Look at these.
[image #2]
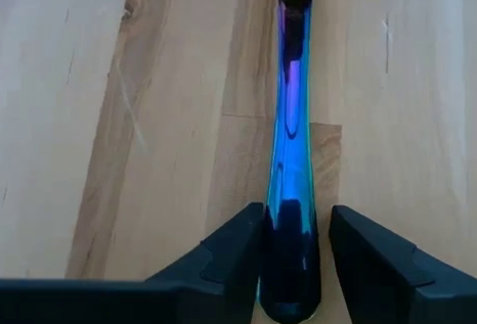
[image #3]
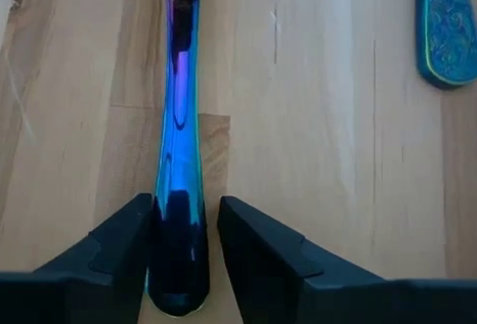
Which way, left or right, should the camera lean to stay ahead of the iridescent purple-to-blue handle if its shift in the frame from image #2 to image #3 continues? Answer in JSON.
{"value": "left"}
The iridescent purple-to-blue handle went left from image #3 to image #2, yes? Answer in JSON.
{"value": "no"}
